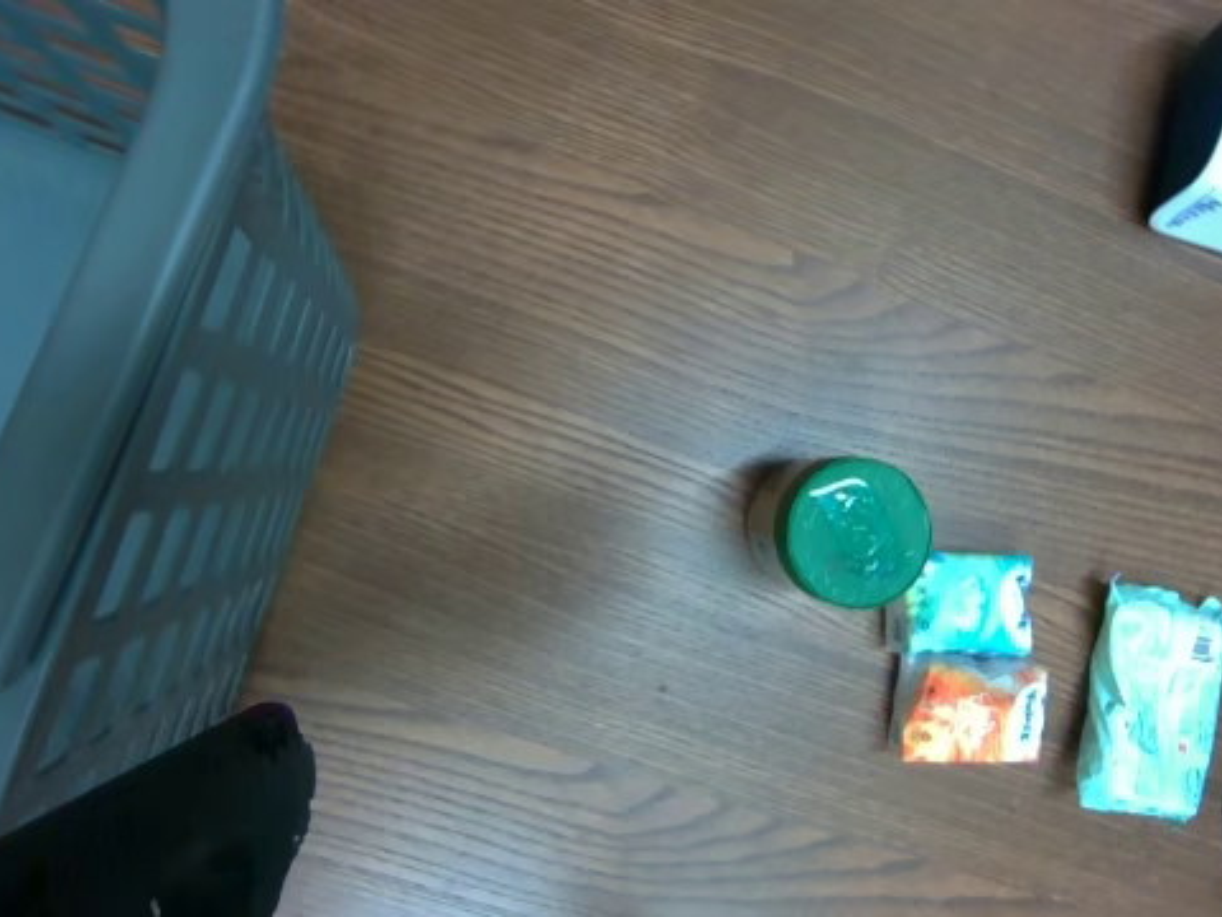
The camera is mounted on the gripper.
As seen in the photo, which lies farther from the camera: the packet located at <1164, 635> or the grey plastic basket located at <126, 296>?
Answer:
the packet
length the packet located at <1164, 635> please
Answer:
~11.8 cm
